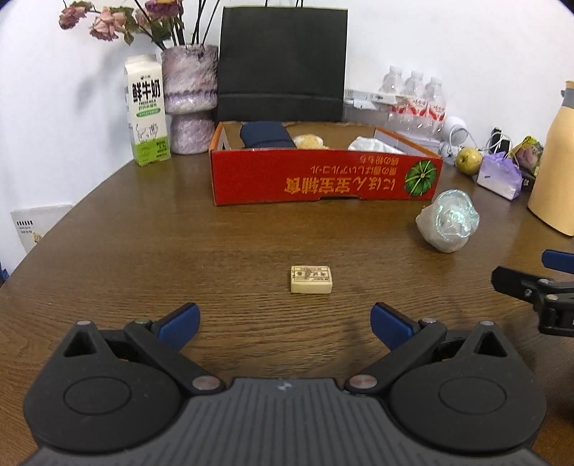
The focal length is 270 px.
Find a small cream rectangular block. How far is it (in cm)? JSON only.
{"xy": [311, 280], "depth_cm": 20.1}
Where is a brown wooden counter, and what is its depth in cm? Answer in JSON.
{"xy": [143, 251], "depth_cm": 24.4}
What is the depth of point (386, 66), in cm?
54.0
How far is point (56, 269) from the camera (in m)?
0.209
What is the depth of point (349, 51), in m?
0.523
